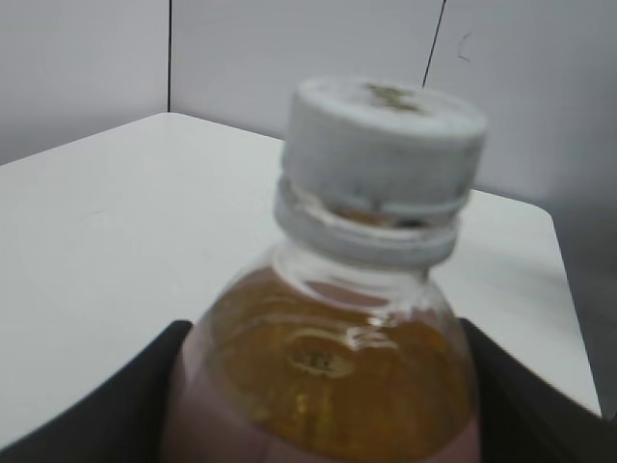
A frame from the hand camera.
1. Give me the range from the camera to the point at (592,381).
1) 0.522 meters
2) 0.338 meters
2
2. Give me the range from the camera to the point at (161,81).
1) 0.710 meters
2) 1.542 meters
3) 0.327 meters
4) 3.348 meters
1
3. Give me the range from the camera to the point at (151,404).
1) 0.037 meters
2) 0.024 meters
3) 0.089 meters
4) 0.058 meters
3
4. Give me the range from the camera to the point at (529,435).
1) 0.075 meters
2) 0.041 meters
1
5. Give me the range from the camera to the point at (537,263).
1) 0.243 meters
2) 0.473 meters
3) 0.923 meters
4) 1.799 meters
2
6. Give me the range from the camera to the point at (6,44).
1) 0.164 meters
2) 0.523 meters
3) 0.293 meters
2
